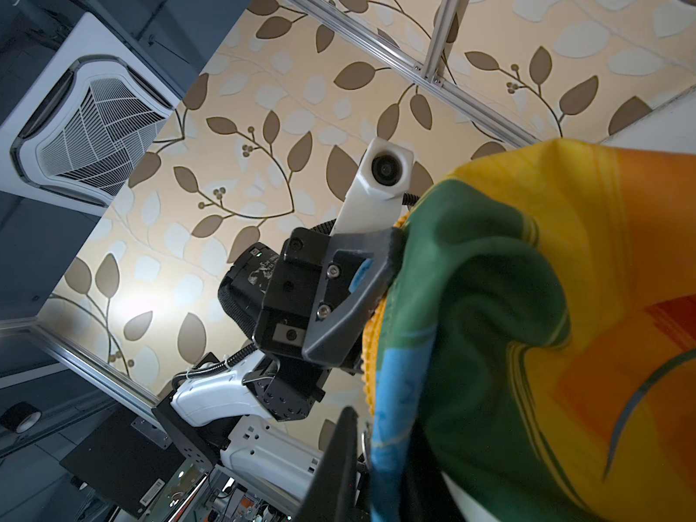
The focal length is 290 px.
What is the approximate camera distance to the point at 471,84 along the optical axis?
702 mm

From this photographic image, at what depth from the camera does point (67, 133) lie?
1.752 meters

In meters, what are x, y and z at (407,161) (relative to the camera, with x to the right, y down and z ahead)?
(0.043, -0.066, 0.201)

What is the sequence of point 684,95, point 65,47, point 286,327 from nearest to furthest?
point 286,327
point 684,95
point 65,47

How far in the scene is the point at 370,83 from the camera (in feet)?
2.590

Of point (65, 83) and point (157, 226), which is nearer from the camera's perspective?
point (157, 226)

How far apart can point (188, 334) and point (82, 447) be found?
356 mm

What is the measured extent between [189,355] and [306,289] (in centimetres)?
71.8

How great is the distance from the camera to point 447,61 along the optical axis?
68.6cm

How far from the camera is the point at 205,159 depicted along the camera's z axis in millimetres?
798

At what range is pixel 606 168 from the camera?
10.0cm

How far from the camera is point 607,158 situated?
0.333 ft

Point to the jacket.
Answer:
[581, 316]

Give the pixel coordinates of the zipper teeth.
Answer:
(370, 344)

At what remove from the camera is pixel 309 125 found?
0.790 metres

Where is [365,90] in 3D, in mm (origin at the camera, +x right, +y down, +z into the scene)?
(52, -438, 789)

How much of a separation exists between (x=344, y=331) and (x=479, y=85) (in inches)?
30.63

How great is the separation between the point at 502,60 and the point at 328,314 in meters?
0.707

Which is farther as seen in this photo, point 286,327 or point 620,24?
point 620,24
